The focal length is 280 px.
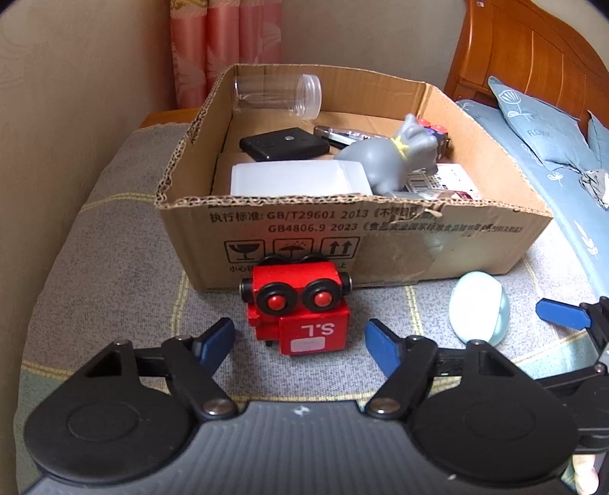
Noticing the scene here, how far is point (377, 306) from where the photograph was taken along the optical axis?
0.595 feet

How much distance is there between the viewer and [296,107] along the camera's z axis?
28.8 centimetres

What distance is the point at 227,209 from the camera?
0.118 meters

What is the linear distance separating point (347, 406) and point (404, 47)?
1277 millimetres

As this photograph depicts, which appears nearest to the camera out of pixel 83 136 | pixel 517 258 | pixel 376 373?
pixel 376 373

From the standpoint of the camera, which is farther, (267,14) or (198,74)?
(267,14)

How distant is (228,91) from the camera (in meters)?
0.257

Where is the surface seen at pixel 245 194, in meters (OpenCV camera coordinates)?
(-0.031, -0.035, 0.155)

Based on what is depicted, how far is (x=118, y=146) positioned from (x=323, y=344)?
36.2 cm

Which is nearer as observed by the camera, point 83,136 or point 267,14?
point 83,136

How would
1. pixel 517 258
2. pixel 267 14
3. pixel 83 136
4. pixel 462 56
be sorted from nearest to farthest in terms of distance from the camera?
pixel 517 258, pixel 83 136, pixel 267 14, pixel 462 56

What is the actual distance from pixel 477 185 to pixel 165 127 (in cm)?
35.2

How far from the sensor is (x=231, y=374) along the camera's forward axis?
148 mm

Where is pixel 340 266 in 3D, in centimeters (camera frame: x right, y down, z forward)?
(2.3, 0.6, 16.2)

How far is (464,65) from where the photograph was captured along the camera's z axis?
765 mm

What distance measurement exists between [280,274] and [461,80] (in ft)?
3.784

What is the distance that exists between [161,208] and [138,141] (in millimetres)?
238

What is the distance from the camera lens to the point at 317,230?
0.135 meters

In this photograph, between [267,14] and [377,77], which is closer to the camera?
[377,77]

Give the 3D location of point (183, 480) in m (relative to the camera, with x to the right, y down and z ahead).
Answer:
(-0.022, 0.041, 0.037)

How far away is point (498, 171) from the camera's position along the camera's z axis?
0.652 ft

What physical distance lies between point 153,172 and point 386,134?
0.255 metres

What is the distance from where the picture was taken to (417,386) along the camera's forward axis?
2.64 inches
